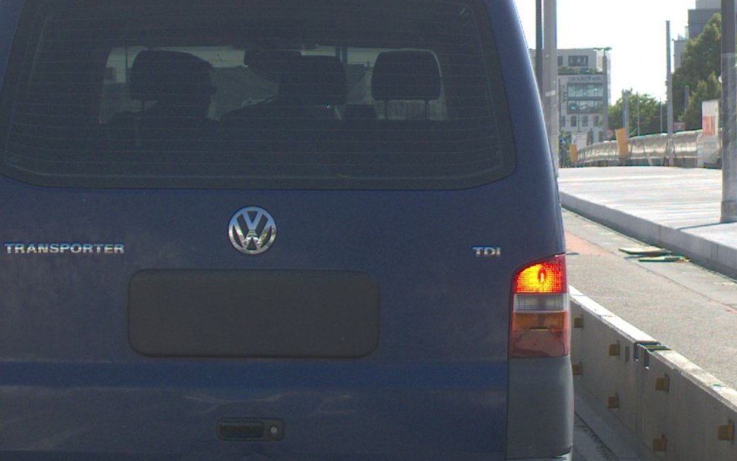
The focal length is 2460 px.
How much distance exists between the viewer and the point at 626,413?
11139mm

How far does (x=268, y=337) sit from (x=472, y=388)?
57 cm

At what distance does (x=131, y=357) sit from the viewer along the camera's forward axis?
667 cm

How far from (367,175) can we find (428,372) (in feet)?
1.84

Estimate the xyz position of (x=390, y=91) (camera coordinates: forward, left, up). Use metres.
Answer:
(6.78, -0.06, 0.38)

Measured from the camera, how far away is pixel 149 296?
663 cm

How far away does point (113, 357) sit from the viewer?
667cm

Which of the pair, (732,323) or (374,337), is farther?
(732,323)

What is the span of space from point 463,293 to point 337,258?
37 centimetres

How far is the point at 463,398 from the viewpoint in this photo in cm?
671

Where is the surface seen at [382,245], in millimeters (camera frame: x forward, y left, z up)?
(6652, -39, -42)

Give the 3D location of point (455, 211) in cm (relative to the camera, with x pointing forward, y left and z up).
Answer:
(668, -24, 5)

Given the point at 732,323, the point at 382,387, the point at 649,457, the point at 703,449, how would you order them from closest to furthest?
the point at 382,387
the point at 703,449
the point at 649,457
the point at 732,323

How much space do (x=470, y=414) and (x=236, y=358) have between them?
648 millimetres

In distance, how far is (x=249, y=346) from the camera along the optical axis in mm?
6756

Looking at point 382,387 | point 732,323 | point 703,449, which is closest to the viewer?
point 382,387

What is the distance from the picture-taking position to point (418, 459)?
6.68 metres

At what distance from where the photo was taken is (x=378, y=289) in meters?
6.63

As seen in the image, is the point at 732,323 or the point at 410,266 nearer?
the point at 410,266

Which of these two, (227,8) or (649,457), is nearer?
(227,8)

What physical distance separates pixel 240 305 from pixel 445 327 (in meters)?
0.57

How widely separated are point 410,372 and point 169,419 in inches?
26.3

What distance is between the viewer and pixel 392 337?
673 centimetres
